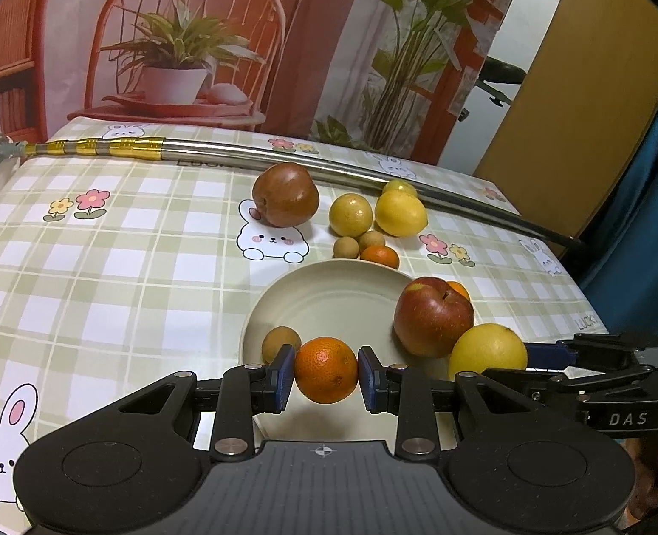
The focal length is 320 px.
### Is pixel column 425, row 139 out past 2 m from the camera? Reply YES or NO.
NO

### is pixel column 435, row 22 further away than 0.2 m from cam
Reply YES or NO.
YES

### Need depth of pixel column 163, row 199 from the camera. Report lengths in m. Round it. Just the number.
0.31

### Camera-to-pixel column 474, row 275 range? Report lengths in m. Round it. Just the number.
0.38

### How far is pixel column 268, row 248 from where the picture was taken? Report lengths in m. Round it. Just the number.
0.30

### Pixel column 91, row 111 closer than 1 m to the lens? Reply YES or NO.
YES

